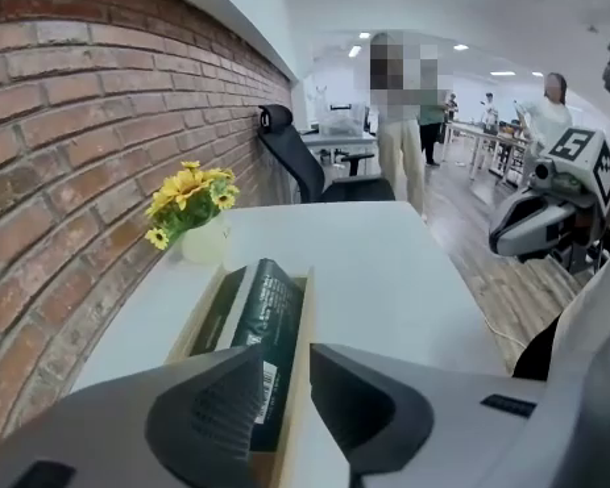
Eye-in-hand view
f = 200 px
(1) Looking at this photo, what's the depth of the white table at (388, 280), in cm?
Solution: ~29.1 cm.
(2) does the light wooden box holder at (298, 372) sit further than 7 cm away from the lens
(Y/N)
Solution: Y.
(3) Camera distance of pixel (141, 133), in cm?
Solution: ~32.5 cm.
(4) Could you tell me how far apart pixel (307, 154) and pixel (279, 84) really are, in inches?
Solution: ~44.2 in.
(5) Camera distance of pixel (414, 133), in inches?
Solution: ~60.1 in.
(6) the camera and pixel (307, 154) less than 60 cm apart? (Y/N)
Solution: N.
